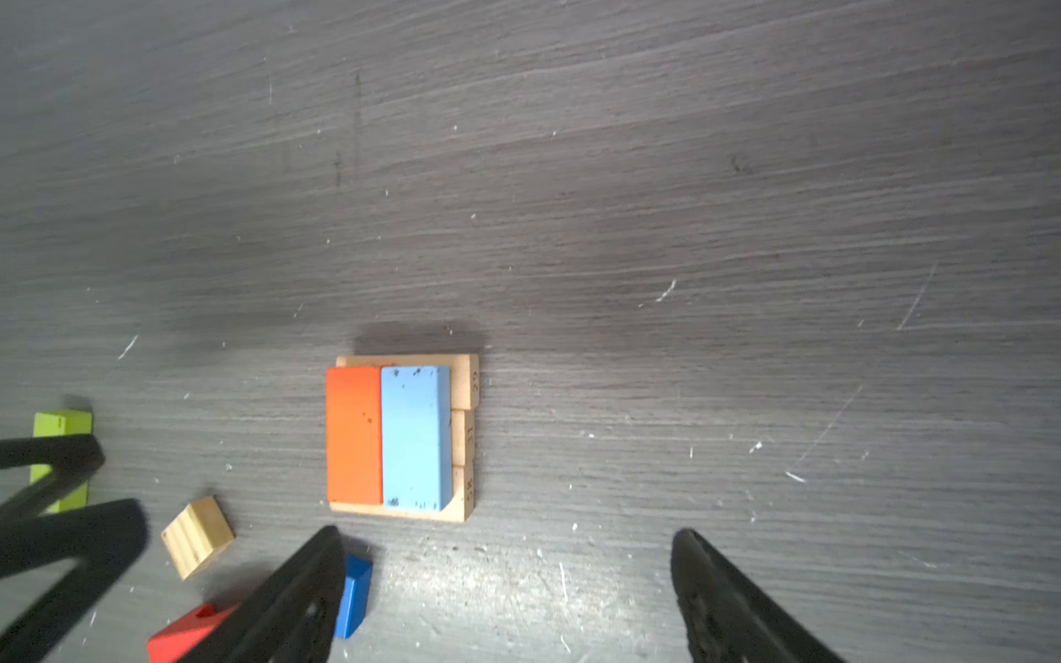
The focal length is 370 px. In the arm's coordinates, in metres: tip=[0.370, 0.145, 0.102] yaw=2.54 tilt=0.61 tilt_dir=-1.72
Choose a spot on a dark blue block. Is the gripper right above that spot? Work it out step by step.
Dark blue block: at (359, 569)
Where the gripper would land: (564, 458)
Offset right in the image ~ -0.108 m
Offset up in the image ~ -0.060 m
Image right, in the arm's axes = (cos(yaw), sin(yaw)) = (cos(2.54), sin(2.54)) = (-0.824, 0.566)
Image up, in the arm's axes = (-sin(yaw), cos(yaw)) = (-0.566, -0.824)
Move = offset right * image right + offset up * image up = -0.108 * (-0.824, 0.566) + (-0.060) * (-0.566, -0.824) = (0.123, -0.012) m
Target = tip + move = (0.370, 0.145) + (0.123, -0.012) = (0.493, 0.133) m
Distance to move = sqrt(0.123**2 + (-0.012)**2) = 0.124 m
Lined up (within 0.02 m)? 0.124 >= 0.02, so no
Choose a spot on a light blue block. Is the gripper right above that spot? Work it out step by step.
Light blue block: at (414, 388)
Where the gripper would land: (564, 458)
Offset right in the image ~ -0.062 m
Offset up in the image ~ 0.032 m
Image right, in the arm's axes = (cos(yaw), sin(yaw)) = (cos(2.54), sin(2.54)) = (-0.824, 0.566)
Image up, in the arm's axes = (-sin(yaw), cos(yaw)) = (-0.566, -0.824)
Move = offset right * image right + offset up * image up = -0.062 * (-0.824, 0.566) + 0.032 * (-0.566, -0.824) = (0.033, -0.061) m
Target = tip + move = (0.370, 0.145) + (0.033, -0.061) = (0.403, 0.084) m
Distance to move = sqrt(0.033**2 + (-0.061)**2) = 0.069 m
Lined up (within 0.02 m)? 0.069 >= 0.02, so no
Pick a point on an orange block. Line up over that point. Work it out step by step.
Orange block: at (355, 438)
Where the gripper would land: (564, 458)
Offset right in the image ~ -0.093 m
Offset up in the image ~ 0.010 m
Image right, in the arm's axes = (cos(yaw), sin(yaw)) = (cos(2.54), sin(2.54)) = (-0.824, 0.566)
Image up, in the arm's axes = (-sin(yaw), cos(yaw)) = (-0.566, -0.824)
Move = offset right * image right + offset up * image up = -0.093 * (-0.824, 0.566) + 0.010 * (-0.566, -0.824) = (0.071, -0.061) m
Target = tip + move = (0.370, 0.145) + (0.071, -0.061) = (0.441, 0.084) m
Distance to move = sqrt(0.071**2 + (-0.061)**2) = 0.094 m
Lined up already (within 0.02 m)? 0.094 >= 0.02, so no
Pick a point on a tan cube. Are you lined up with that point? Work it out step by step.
Tan cube: at (197, 535)
Where the gripper would land: (564, 458)
Offset right in the image ~ -0.215 m
Offset up in the image ~ -0.051 m
Image right, in the arm's axes = (cos(yaw), sin(yaw)) = (cos(2.54), sin(2.54)) = (-0.824, 0.566)
Image up, in the arm's axes = (-sin(yaw), cos(yaw)) = (-0.566, -0.824)
Move = offset right * image right + offset up * image up = -0.215 * (-0.824, 0.566) + (-0.051) * (-0.566, -0.824) = (0.206, -0.080) m
Target = tip + move = (0.370, 0.145) + (0.206, -0.080) = (0.576, 0.065) m
Distance to move = sqrt(0.206**2 + (-0.080)**2) = 0.221 m
Lined up (within 0.02 m)? 0.221 >= 0.02, so no
